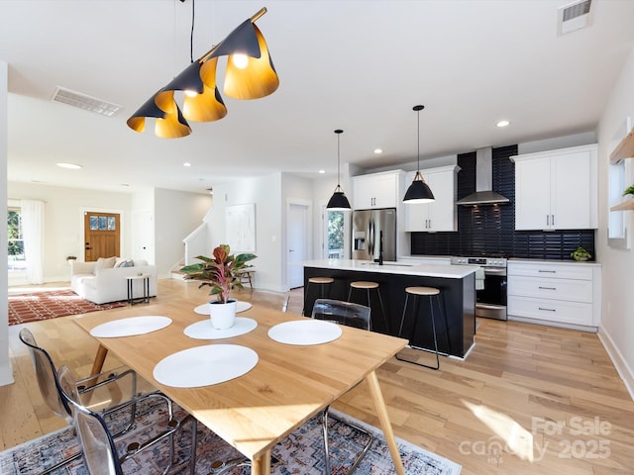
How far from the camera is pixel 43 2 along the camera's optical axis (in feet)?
5.66

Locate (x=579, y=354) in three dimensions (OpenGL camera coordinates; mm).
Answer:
(2677, -1199, -2951)

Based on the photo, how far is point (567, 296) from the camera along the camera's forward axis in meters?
3.73

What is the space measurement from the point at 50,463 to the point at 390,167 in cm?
587

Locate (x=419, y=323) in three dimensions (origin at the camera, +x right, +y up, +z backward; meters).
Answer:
(1.10, -0.92, -3.10)

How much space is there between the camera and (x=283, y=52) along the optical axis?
2.24 meters

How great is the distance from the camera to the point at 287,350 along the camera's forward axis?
129 centimetres

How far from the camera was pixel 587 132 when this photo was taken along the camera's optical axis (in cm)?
394

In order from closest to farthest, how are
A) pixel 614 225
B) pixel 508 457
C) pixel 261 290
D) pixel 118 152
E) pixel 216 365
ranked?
pixel 216 365, pixel 508 457, pixel 614 225, pixel 118 152, pixel 261 290

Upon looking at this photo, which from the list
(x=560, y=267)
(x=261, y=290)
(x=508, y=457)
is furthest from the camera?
(x=261, y=290)

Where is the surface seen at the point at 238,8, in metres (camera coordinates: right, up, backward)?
(-0.49, 1.41, -1.78)

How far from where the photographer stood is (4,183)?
7.94 ft

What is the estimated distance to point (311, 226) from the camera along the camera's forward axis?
24.1ft

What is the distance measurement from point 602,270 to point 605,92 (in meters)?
2.00

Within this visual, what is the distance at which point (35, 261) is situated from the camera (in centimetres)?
752

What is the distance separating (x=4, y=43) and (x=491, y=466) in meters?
4.19

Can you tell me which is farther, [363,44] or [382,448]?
[363,44]

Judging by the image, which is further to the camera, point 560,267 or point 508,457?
point 560,267

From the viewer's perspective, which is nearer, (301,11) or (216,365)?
(216,365)

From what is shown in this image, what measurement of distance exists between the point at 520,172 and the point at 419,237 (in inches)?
75.1

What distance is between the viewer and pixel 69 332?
12.2 feet

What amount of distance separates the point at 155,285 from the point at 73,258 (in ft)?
14.0

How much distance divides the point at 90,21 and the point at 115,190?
8299mm
